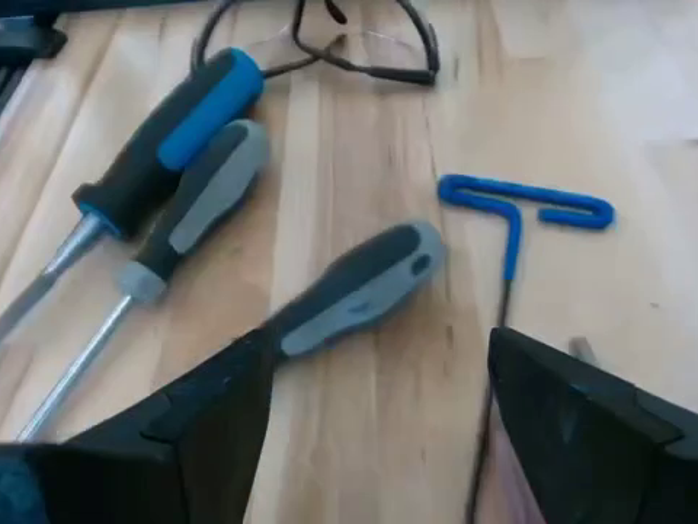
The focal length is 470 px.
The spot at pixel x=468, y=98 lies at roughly 264 millimeters from the camera.
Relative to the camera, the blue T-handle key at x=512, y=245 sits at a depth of 208 millimeters.
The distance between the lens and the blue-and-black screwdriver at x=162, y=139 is 215 millimeters.
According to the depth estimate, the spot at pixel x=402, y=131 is 253 millimeters from the camera.
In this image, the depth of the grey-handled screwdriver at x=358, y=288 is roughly 175 millimeters.
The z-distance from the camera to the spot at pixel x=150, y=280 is 194 millimeters.
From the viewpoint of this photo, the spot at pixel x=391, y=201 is 227 millimeters away.
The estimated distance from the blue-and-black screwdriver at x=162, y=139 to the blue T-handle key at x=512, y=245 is 166 millimeters.
